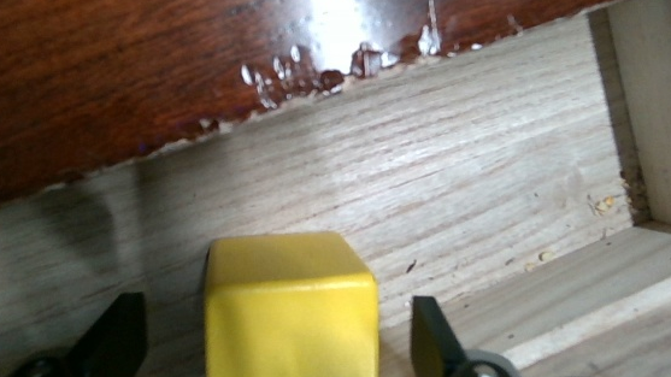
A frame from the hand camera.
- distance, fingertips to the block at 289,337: 4 centimetres.
